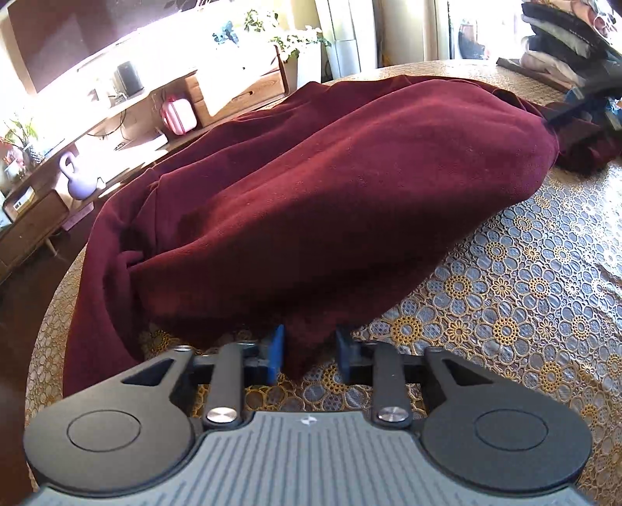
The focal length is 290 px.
Prompt: Is it the spot at pixel (512, 214) or the spot at pixel (296, 83) that's farther from the camera?
Response: spot at pixel (296, 83)

Prompt: Give me the direct distance from the spot at pixel (203, 111) to the spot at pixel (90, 84). Report lengths in mm. Just the number.
Response: 729

Prompt: When you look at this picture and think about how far things are from the camera, which would you say is nearer, the spot at pixel (203, 111) or the spot at pixel (493, 69)?
Response: spot at pixel (493, 69)

Prompt: Does the spot at pixel (90, 84) lie beyond 480 millimetres of the camera?
Response: yes

